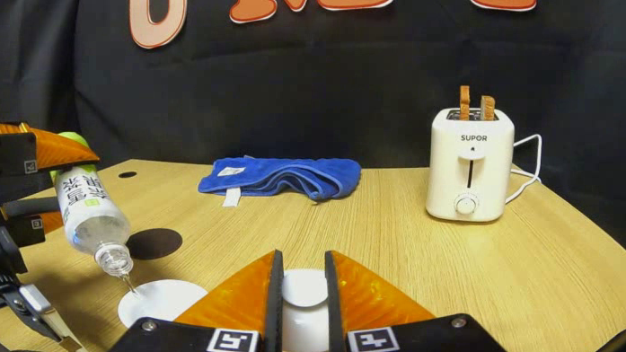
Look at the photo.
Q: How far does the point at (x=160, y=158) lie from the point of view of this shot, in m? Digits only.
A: 0.750
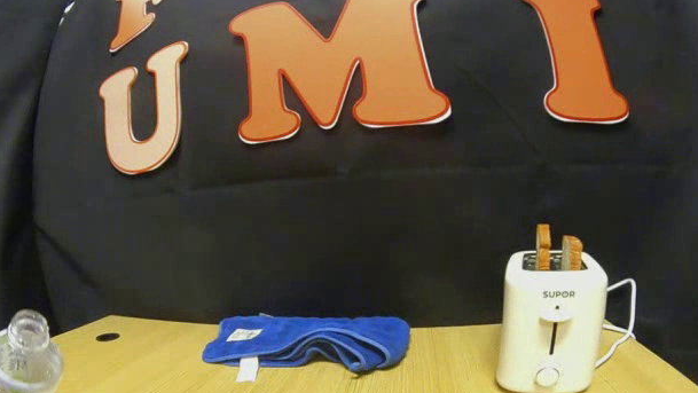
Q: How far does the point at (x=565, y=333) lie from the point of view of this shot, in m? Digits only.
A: 0.291
